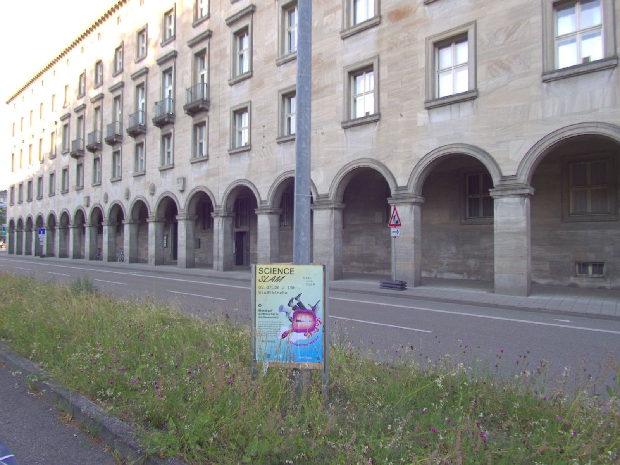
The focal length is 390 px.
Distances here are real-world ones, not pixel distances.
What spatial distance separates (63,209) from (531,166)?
39.0 meters

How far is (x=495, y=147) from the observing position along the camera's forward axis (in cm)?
1312

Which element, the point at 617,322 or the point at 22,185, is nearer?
the point at 617,322

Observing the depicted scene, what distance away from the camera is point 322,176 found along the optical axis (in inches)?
681

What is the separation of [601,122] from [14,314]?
14.8 meters

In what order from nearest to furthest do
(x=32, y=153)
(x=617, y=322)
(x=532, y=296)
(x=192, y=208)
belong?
(x=617, y=322) → (x=532, y=296) → (x=192, y=208) → (x=32, y=153)

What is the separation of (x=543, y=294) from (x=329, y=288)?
6964mm

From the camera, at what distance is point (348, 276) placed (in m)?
18.7

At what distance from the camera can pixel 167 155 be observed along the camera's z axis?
26.0m

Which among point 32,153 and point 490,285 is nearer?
point 490,285

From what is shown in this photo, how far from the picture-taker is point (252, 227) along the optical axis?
81.7 feet

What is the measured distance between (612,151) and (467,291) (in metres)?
6.90

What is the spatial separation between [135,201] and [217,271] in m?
10.6

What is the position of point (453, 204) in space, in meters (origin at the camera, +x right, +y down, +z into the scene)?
(6.19, -1.16, 17.28)

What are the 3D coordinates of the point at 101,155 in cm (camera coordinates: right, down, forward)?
(-1757, -629, 3129)

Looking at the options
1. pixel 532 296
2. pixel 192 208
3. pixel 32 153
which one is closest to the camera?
pixel 532 296

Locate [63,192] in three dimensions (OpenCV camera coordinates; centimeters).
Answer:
(-2408, -378, 3605)

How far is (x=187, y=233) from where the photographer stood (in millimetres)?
23702

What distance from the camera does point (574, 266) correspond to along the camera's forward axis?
1470cm

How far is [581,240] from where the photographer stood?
14600mm

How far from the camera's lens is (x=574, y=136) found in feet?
39.6

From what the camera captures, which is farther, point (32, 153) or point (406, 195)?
point (32, 153)

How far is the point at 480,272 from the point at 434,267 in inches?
74.0
